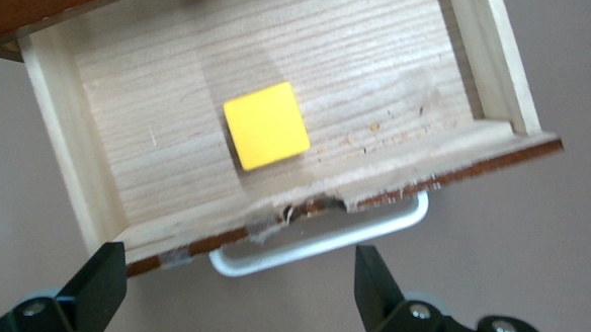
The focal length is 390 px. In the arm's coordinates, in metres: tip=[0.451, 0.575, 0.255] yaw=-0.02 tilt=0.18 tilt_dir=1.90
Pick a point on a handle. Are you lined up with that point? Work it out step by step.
Handle: at (232, 267)
Going straight down, the gripper lands at: (262, 206)
Error right in the image: about -0.025 m
Error up in the image: about -0.050 m
Image right, in the arm's axes = (cos(yaw), sin(yaw)) = (cos(-0.02), sin(-0.02)) = (1.000, -0.020)
Image up, in the arm's axes = (-sin(yaw), cos(yaw)) = (0.020, 1.000)
Move = error right * image right + error up * image up = -0.025 * (1.000, -0.020) + (-0.050) * (0.020, 1.000) = (-0.026, -0.050) m
Goal = tip + move = (0.451, 0.575) + (-0.026, -0.050) = (0.425, 0.525) m
Length of the move = sqrt((-0.026)^2 + (-0.050)^2) = 0.056 m
Lined up (within 0.02 m)? 0.056 >= 0.02, so no
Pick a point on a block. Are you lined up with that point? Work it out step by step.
Block: at (265, 125)
Going straight down, the gripper lands at: (262, 206)
Error right in the image: about 0.003 m
Error up in the image: about 0.056 m
Image right, in the arm's axes = (cos(yaw), sin(yaw)) = (cos(-0.02), sin(-0.02)) = (1.000, -0.020)
Image up, in the arm's axes = (-sin(yaw), cos(yaw)) = (0.020, 1.000)
Move = error right * image right + error up * image up = 0.003 * (1.000, -0.020) + 0.056 * (0.020, 1.000) = (0.004, 0.056) m
Goal = tip + move = (0.451, 0.575) + (0.004, 0.056) = (0.455, 0.631) m
Length of the move = sqrt(0.004^2 + 0.056^2) = 0.056 m
Lined up (within 0.02 m)? 0.056 >= 0.02, so no
